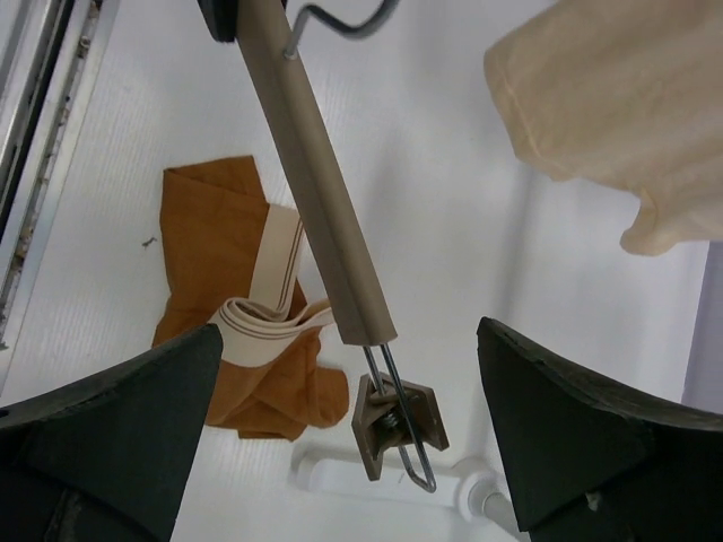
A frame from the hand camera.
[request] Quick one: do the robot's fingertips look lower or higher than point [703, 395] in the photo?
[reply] Higher.
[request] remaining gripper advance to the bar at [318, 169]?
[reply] About 34 mm.
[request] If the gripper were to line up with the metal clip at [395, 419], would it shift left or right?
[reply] Right.
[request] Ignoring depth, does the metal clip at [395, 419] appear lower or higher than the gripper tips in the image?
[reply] Lower.
